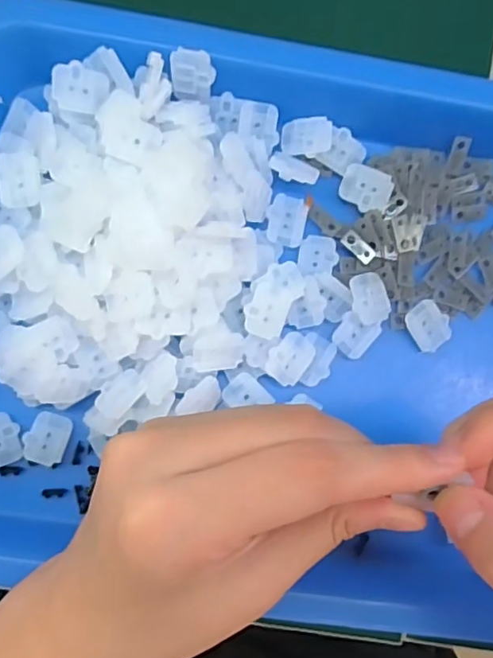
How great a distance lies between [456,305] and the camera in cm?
25.7

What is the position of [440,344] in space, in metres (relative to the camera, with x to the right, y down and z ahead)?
(0.086, 0.008, 0.253)

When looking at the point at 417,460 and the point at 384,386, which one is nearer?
the point at 417,460

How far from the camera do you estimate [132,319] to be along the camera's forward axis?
0.728ft

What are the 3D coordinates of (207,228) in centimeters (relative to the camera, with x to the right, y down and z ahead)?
(-1.5, -3.7, 22.7)

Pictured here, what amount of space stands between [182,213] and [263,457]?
114 mm

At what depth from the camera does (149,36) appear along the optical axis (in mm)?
249

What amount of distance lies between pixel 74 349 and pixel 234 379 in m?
0.07

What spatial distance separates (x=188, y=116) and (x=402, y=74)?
0.323 ft

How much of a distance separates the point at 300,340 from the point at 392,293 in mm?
46

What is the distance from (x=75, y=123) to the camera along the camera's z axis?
0.25 metres

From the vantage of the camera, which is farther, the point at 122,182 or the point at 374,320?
the point at 374,320

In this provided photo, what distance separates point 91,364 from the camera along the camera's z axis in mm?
234

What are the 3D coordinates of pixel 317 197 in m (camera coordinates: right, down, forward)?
(0.031, -0.055, 0.260)

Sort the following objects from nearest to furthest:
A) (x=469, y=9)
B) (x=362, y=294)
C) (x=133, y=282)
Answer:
1. (x=133, y=282)
2. (x=362, y=294)
3. (x=469, y=9)

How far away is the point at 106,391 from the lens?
0.757 ft

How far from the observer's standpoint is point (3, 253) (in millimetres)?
228

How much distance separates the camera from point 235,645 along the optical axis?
457 mm

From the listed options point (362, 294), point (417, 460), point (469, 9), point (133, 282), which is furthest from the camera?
point (469, 9)

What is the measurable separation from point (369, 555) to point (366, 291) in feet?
0.38

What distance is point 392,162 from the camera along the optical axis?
25.9cm

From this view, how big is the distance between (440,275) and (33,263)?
17.0 centimetres

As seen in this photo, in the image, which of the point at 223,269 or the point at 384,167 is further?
the point at 384,167
